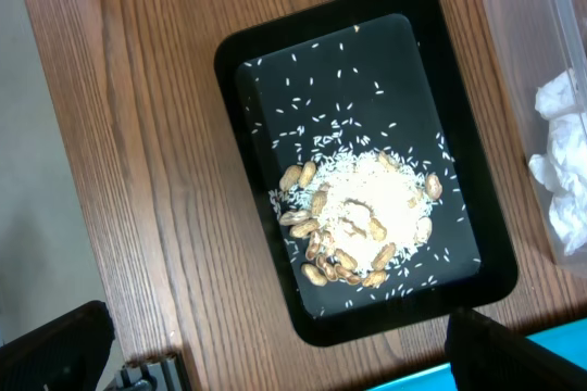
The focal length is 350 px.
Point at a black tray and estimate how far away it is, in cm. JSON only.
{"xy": [401, 43], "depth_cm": 31.6}
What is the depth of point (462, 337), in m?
0.089
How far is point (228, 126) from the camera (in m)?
0.330
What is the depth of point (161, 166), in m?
0.336
